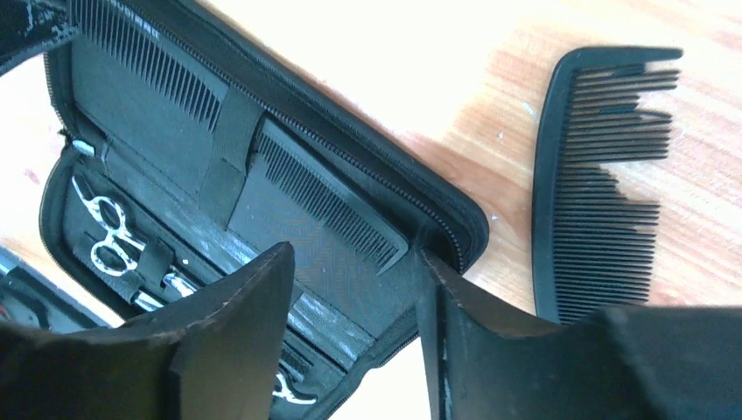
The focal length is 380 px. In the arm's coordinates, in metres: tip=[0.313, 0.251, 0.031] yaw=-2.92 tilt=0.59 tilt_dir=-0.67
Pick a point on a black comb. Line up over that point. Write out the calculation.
Black comb: pixel (315, 187)
Where the gripper would land: (365, 237)
Offset right in the image ~ -0.023 m
Offset up in the image ~ 0.021 m
Image right, in the arm's axes = (cos(yaw), sin(yaw)) = (cos(-2.92), sin(-2.92)) = (-0.976, -0.220)
Image up, in the arm's axes = (-sin(yaw), cos(yaw)) = (0.220, -0.976)
Move = offset right * image right + offset up * image up = -0.023 * (-0.976, -0.220) + 0.021 * (0.220, -0.976) = (0.027, -0.015) m
Target = tip + move = (0.313, 0.251) + (0.027, -0.015) = (0.340, 0.236) m
Distance to move = sqrt(0.027**2 + (-0.015)**2) = 0.031 m
Lined up to begin with (within 0.02 m)? 0.031 >= 0.02, so no
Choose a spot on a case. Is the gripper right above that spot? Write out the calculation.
Case: pixel (238, 165)
Where the gripper would land: (365, 237)
Offset right in the image ~ -0.059 m
Offset up in the image ~ 0.027 m
Image right, in the arm's axes = (cos(yaw), sin(yaw)) = (cos(-2.92), sin(-2.92)) = (-0.976, -0.220)
Image up, in the arm's axes = (-sin(yaw), cos(yaw)) = (0.220, -0.976)
Move = offset right * image right + offset up * image up = -0.059 * (-0.976, -0.220) + 0.027 * (0.220, -0.976) = (0.064, -0.013) m
Target = tip + move = (0.313, 0.251) + (0.064, -0.013) = (0.377, 0.238) m
Distance to move = sqrt(0.064**2 + (-0.013)**2) = 0.065 m
Lined up (within 0.02 m)? 0.065 >= 0.02, so no
